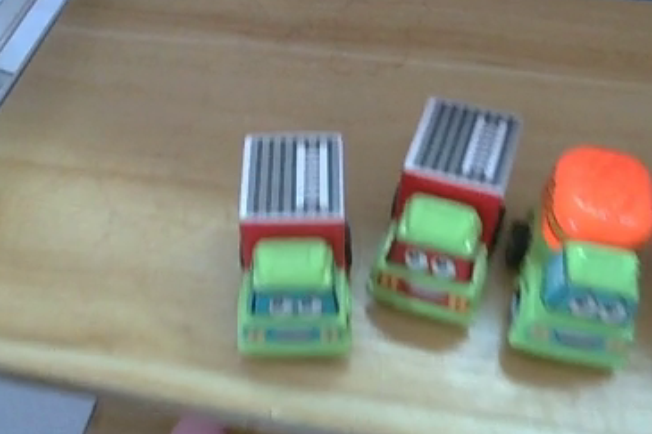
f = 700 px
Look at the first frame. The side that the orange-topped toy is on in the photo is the right.
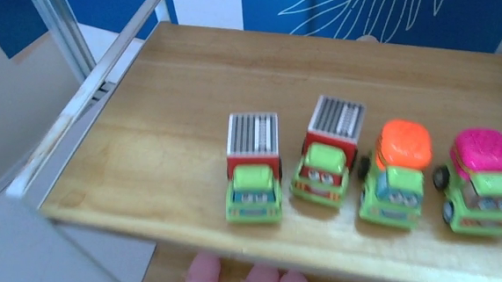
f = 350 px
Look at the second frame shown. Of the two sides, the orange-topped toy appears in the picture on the right.
